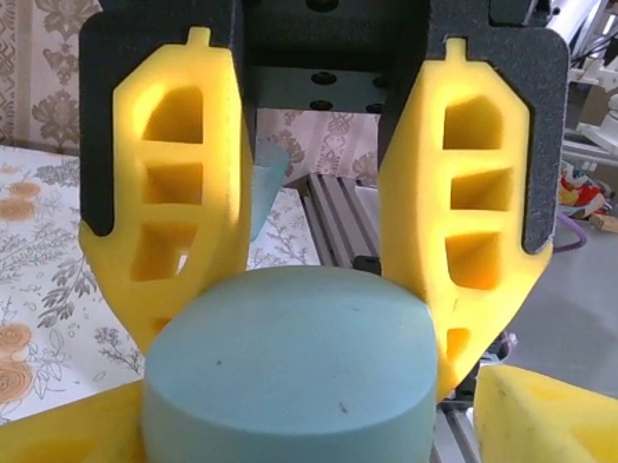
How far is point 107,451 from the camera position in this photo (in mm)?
69

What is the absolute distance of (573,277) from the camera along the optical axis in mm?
695

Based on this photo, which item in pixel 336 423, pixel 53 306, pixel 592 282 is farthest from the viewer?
pixel 592 282

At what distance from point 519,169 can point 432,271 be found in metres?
0.024

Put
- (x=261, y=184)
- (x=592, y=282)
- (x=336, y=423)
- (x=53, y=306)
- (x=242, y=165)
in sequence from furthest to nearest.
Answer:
(x=592, y=282) > (x=261, y=184) > (x=53, y=306) > (x=242, y=165) > (x=336, y=423)

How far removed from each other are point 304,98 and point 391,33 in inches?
1.37

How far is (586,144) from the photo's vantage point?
1245mm

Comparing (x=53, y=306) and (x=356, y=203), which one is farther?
(x=356, y=203)

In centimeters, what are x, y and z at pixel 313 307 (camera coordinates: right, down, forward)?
(0.1, 1.1, 7.9)

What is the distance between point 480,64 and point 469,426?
0.395 meters

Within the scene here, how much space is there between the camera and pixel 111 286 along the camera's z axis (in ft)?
0.308

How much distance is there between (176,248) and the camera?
10.1cm

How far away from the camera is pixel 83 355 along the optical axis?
39.4cm

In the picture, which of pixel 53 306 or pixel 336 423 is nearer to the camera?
pixel 336 423

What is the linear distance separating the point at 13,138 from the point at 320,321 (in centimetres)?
71.5

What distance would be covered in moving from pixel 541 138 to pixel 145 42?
69mm

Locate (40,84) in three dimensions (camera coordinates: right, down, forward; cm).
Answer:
(-32.3, -17.7, 64.2)

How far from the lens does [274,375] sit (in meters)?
0.065

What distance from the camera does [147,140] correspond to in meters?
0.091

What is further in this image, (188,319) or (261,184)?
(261,184)

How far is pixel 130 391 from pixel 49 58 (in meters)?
0.653

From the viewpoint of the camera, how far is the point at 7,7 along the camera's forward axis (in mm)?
592

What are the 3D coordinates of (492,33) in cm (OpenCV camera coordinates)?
(3.2, -3.4, 9.0)
